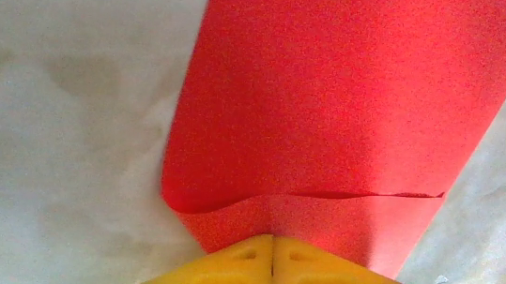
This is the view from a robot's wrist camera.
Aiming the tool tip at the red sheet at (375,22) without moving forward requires 22 mm to the right and 56 mm up.
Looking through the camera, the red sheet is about 79 mm away.
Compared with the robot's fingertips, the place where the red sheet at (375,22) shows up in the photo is higher.
